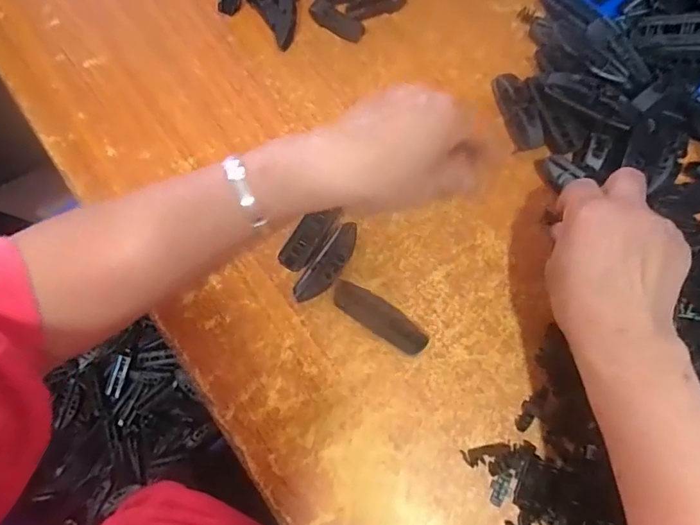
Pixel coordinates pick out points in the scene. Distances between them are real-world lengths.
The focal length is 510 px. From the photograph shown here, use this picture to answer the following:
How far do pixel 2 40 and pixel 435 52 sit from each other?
15.23 inches

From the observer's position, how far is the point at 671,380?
27.7 centimetres

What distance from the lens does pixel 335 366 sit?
37.3 centimetres

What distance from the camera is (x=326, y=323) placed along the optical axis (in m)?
0.381

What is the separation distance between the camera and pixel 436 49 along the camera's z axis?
0.457 m

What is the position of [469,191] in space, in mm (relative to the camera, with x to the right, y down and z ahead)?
(97, -57, 416)

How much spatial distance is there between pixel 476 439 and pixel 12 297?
29.9 cm

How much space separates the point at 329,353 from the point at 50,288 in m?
0.192

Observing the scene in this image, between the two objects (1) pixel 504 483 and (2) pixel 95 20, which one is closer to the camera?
(1) pixel 504 483

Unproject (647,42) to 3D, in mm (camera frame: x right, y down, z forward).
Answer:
(236, -175, 415)

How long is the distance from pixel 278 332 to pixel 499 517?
0.197 m

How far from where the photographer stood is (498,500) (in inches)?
13.70

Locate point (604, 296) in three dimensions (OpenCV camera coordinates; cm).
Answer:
(14.9, 2.0, 30.5)

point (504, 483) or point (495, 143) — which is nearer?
point (504, 483)

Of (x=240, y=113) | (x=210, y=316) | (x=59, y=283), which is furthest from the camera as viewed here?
(x=240, y=113)

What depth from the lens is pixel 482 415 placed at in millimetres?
364

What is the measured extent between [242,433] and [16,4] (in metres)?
0.438

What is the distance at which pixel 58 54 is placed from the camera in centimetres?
43.8

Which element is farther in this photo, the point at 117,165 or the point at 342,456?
the point at 117,165

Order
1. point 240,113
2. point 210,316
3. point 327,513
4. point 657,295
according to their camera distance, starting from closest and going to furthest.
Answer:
point 657,295 → point 327,513 → point 210,316 → point 240,113

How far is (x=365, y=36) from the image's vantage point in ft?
1.492

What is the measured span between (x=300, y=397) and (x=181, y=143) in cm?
22.7

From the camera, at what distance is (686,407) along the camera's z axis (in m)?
0.269
